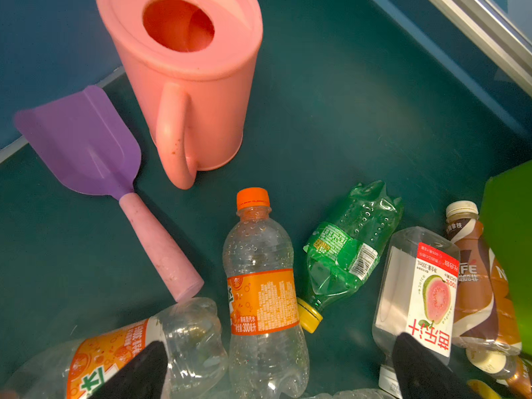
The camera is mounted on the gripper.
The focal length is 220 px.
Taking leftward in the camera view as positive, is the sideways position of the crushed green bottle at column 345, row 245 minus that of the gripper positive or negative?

Negative.

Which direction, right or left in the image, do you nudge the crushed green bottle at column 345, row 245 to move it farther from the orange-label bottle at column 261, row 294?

Right.

